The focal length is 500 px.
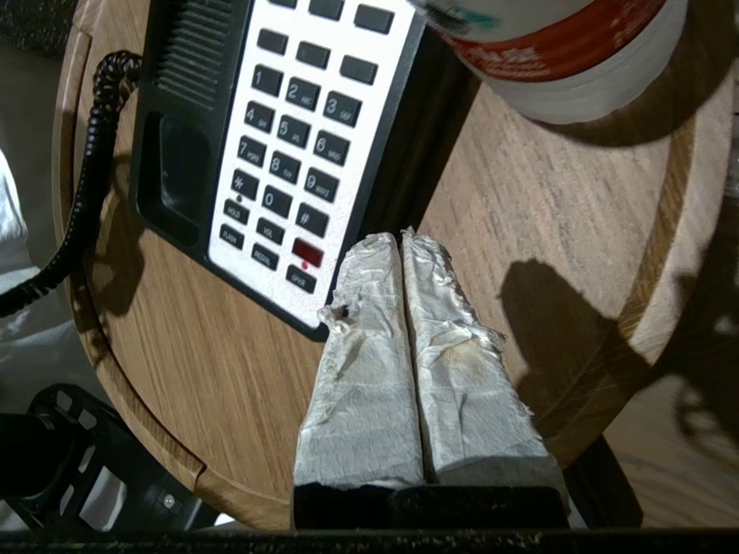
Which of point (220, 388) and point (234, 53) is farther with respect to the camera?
point (220, 388)

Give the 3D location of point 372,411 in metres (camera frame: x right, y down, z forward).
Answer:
(0.000, 0.022, 0.079)

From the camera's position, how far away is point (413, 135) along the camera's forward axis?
186mm

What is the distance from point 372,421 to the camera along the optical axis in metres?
0.078

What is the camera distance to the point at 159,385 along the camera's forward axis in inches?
12.47

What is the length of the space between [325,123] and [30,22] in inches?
16.52

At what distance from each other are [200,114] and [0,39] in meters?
0.355

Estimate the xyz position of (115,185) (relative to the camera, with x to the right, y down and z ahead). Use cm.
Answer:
(-17.2, -6.1, 32.8)

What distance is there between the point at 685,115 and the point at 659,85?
0.046ft

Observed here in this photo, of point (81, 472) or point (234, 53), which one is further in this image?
point (81, 472)

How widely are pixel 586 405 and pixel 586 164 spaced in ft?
0.295

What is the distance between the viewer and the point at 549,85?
13.6 cm

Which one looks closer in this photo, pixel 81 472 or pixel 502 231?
pixel 502 231

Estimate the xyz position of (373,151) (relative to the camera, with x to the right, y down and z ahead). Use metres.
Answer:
(0.001, -0.046, 0.182)

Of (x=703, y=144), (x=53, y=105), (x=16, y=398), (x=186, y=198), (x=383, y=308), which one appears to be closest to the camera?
(x=383, y=308)

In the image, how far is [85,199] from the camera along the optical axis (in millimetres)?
326

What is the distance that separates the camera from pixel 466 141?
0.682 feet

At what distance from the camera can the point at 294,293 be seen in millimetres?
216

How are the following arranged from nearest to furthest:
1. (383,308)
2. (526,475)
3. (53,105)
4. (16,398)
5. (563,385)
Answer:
(526,475) < (383,308) < (563,385) < (53,105) < (16,398)

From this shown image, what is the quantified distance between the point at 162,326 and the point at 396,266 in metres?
0.250

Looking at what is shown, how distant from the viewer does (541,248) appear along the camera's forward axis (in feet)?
0.643

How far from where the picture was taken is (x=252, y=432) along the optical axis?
278 mm

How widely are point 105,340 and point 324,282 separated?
22.6cm
